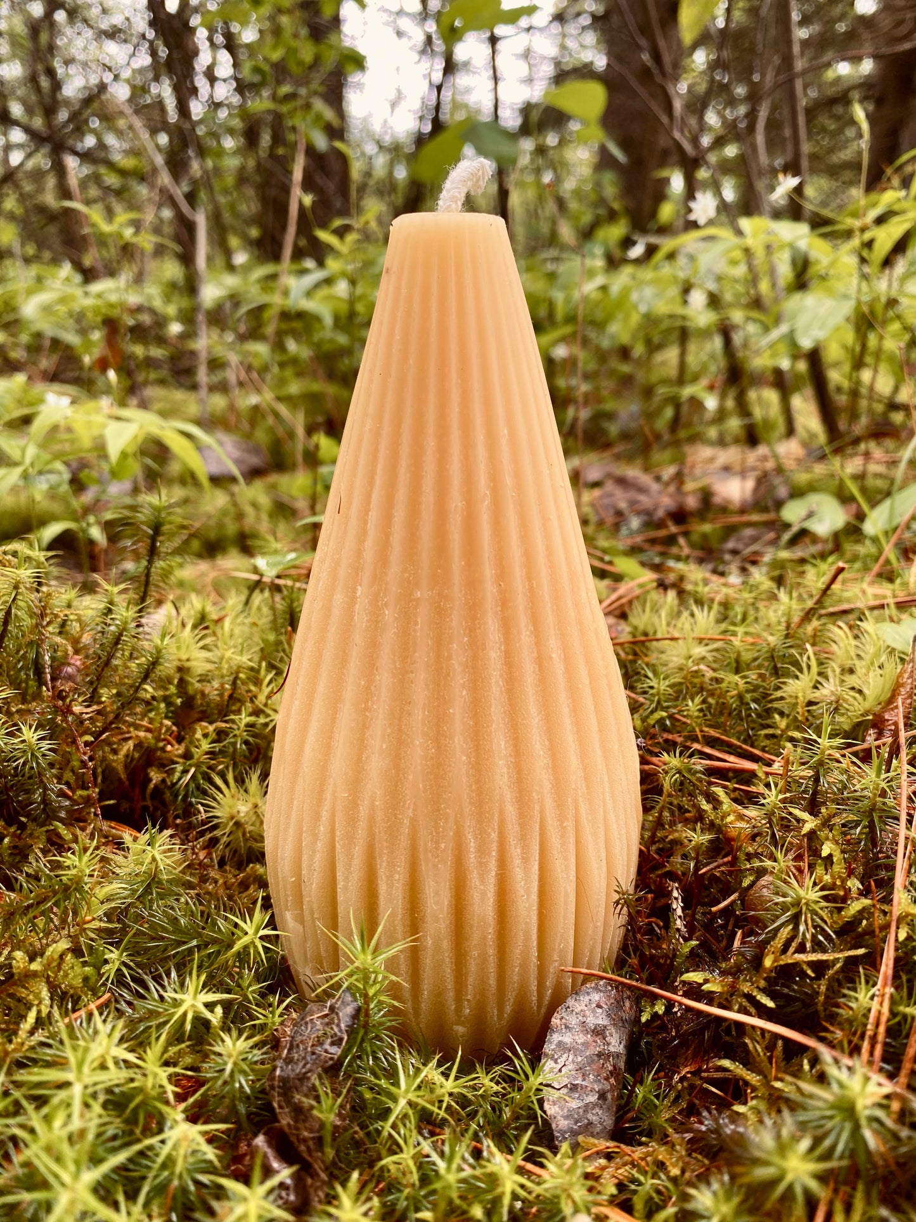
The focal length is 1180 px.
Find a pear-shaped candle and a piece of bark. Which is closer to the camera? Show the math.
Pear-shaped candle: at (456, 669), depth: about 21.7 cm
Piece of bark: at (299, 1096), depth: about 19.2 cm
Comparison: 19.2 < 21.7
Closer: piece of bark
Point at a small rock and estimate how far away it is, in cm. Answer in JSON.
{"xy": [587, 1059], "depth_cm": 21.4}
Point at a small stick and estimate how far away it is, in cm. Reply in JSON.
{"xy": [892, 935], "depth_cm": 20.7}
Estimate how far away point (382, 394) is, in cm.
21.7
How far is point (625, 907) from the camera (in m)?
0.244
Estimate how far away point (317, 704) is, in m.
0.227
